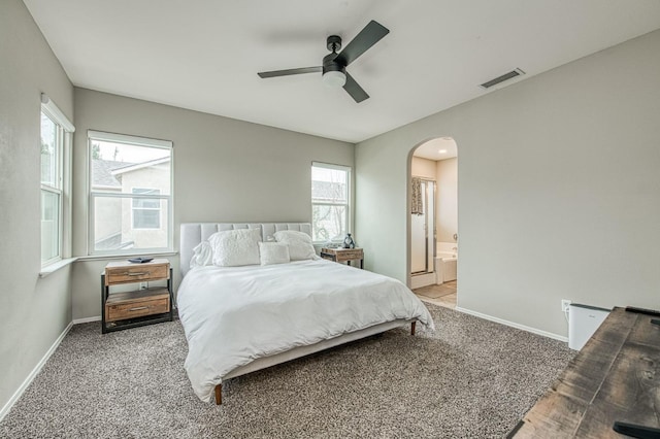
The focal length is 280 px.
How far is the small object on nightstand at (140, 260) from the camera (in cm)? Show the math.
Endpoints: (127, 259), (153, 259)
Actual size ≈ 29.9 cm
Apparent size = 153 - 127 = 26 px
Distance from the camera = focal length * actual size / apparent size = 280 * 29.9 / 26 = 322.0 cm
